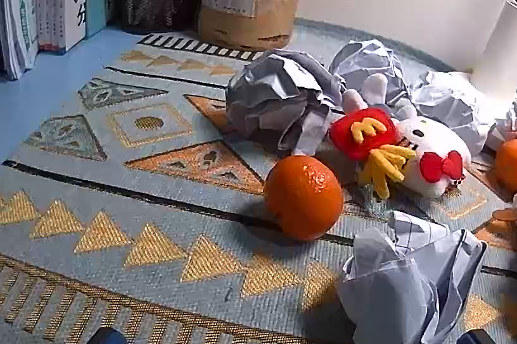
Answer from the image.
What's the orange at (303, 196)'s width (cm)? About 3.3 cm.
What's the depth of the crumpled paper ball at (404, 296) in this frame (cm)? About 12.5 cm.
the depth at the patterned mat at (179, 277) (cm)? About 16.2 cm.
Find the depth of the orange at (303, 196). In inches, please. About 6.6 in.
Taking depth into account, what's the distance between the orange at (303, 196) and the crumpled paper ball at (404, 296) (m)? About 0.064 m.
